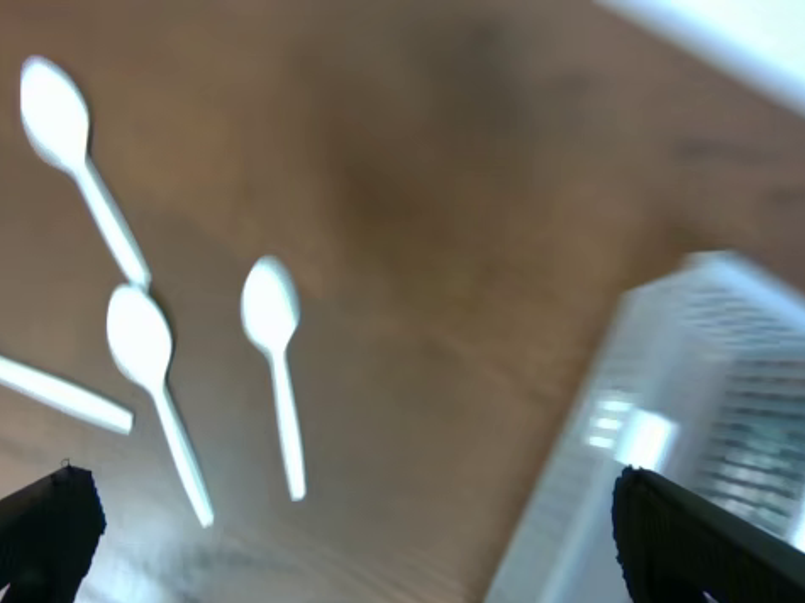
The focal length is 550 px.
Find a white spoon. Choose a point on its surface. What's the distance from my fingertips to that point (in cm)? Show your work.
Where the fingertips would meet: at (343, 500), depth ~ 9.5 cm
White spoon: at (53, 107), depth ~ 39.1 cm
Forward = object depth - fingertip depth = 39.1 - 9.5 = 29.6 cm
Right of the fingertips ~ -21.1 cm
Down from the fingertips ~ -17.6 cm
Total distance = sqrt(forward**2 + right**2 + down**2) = sqrt(29.6**2 + (-21.1)**2 + (-17.6)**2) = 40.4 cm
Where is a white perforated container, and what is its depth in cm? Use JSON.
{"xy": [721, 403], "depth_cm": 43.0}
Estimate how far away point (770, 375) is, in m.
0.40
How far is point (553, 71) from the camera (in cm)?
45.5
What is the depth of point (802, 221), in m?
0.47
